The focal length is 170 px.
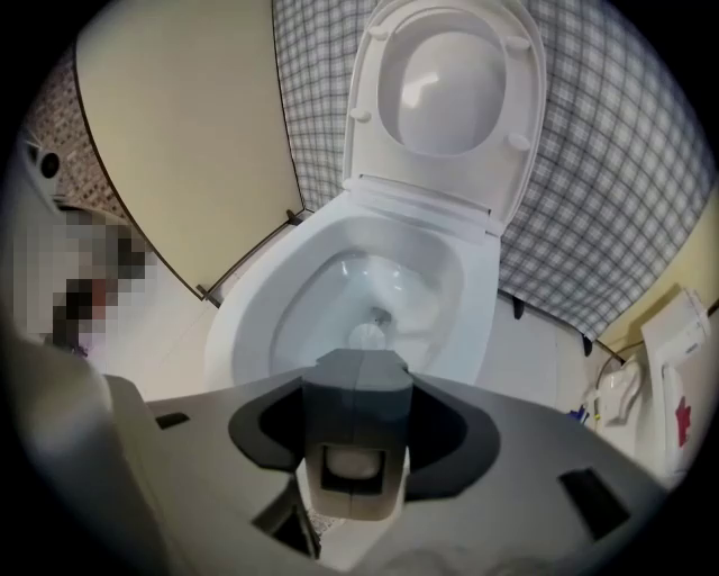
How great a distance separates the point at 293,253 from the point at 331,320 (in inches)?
7.57

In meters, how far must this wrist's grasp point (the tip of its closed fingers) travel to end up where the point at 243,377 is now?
0.150

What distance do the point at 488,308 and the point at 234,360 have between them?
0.319 meters

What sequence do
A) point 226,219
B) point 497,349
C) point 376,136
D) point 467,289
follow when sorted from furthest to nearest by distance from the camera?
point 226,219, point 497,349, point 376,136, point 467,289

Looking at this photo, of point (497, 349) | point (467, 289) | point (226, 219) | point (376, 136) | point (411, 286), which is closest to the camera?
point (467, 289)

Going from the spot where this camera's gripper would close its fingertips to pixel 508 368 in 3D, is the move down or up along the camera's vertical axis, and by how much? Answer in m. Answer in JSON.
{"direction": "down", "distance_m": 0.255}

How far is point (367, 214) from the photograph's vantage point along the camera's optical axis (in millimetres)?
337

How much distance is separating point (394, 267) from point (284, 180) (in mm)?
922

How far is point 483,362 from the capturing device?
20.07 inches

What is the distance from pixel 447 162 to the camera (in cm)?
25.0

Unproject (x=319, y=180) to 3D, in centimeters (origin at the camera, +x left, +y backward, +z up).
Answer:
(22.3, -82.6, 57.8)

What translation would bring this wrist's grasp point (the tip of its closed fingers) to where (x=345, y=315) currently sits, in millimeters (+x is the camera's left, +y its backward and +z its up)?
(32, -323, -21)

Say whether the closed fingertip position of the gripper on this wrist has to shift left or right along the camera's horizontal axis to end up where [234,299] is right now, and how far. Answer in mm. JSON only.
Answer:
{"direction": "left", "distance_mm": 167}

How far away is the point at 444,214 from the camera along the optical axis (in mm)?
297

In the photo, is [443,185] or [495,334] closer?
[443,185]

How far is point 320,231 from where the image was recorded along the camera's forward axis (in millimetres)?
302

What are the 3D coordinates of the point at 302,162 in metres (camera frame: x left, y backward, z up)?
(0.330, -0.817, 0.707)

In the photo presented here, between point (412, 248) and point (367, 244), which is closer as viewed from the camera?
point (412, 248)

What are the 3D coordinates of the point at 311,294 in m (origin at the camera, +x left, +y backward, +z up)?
(0.105, -0.356, -0.016)

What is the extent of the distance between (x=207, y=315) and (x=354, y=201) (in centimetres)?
85.5

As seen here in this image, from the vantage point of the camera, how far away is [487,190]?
248 millimetres

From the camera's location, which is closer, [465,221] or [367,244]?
[465,221]

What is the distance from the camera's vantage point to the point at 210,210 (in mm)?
601

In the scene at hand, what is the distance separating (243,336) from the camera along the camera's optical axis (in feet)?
0.601

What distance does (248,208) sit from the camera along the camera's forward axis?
2.526 feet

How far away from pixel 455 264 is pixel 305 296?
290 millimetres

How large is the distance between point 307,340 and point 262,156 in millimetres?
961
